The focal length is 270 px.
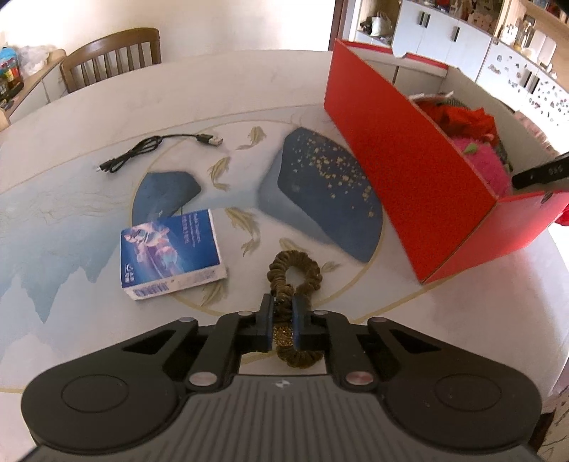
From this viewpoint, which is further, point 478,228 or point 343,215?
point 343,215

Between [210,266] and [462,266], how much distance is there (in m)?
0.20

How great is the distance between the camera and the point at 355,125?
0.27m

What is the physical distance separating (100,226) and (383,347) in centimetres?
24.9

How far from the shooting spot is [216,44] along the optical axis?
3.097 ft

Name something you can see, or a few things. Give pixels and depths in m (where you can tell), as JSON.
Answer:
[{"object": "wooden chair", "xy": [112, 42], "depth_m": 0.688}, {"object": "black USB cable", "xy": [137, 149]}, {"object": "table", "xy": [71, 213], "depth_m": 0.216}, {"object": "brown scrunchie hair tie", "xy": [295, 270]}, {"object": "blue tissue pack", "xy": [171, 254], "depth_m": 0.170}, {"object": "red cardboard box", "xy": [402, 156], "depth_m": 0.193}]

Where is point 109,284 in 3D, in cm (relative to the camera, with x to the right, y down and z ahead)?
(-13.8, 3.8, 18.1)

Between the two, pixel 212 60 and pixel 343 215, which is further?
pixel 212 60

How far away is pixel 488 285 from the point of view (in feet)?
0.66

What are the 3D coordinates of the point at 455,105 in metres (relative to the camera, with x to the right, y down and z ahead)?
(0.219, -0.166, 0.251)

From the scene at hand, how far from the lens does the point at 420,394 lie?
0.05 m

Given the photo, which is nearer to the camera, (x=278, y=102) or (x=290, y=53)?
(x=278, y=102)

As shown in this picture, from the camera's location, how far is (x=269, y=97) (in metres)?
0.35

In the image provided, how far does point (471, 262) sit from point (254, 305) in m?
0.19

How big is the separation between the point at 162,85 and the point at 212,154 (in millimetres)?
245

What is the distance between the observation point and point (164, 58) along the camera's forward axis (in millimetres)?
901

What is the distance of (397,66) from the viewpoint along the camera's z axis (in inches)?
11.46

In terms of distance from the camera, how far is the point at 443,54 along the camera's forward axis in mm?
1441
